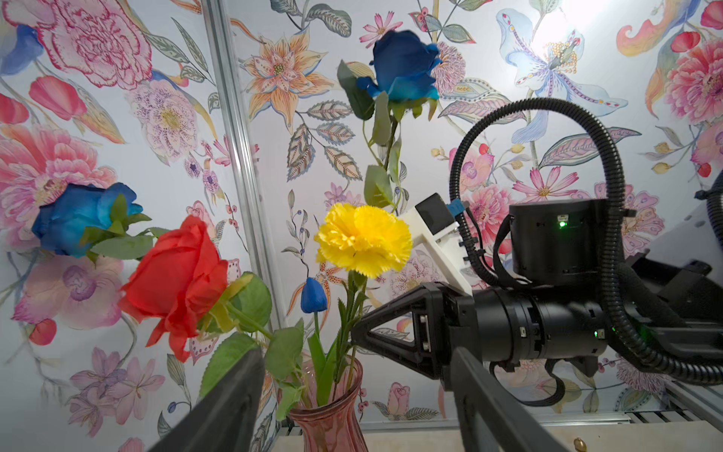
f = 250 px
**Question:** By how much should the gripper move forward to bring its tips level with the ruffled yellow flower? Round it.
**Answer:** 9 cm.

